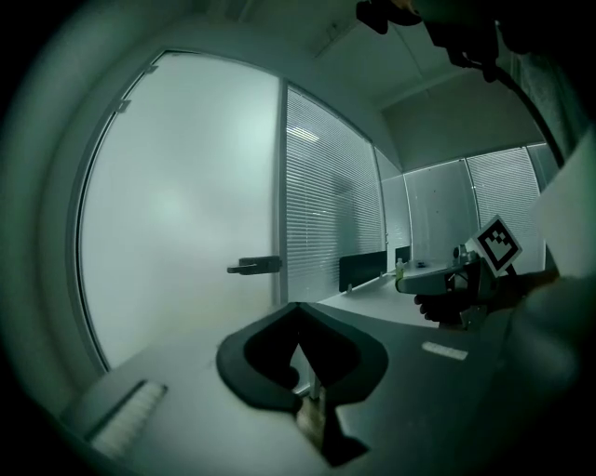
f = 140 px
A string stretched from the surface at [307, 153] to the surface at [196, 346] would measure 119.6 cm.
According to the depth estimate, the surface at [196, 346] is 42.5 cm from the camera.
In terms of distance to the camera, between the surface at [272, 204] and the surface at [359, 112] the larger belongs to the surface at [359, 112].
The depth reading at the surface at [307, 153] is 83.8 cm.
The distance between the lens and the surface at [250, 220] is 61.8 cm.
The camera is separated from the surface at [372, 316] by 55.2 cm.
